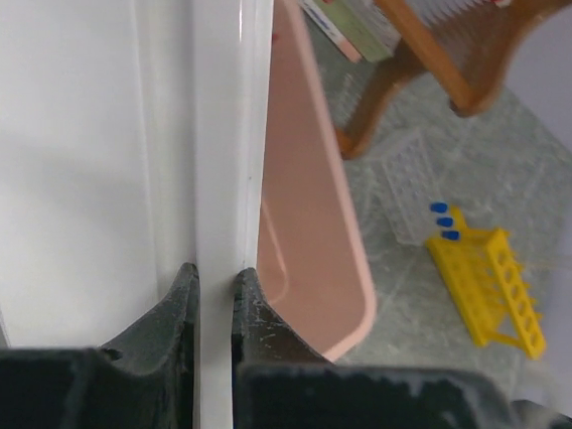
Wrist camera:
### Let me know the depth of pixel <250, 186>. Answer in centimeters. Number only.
12.4

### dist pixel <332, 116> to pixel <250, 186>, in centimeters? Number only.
42.3

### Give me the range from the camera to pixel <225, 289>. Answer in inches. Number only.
5.1

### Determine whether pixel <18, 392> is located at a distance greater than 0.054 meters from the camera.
Nope.

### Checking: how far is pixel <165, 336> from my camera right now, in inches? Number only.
3.2

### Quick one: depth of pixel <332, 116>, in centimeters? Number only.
52.7

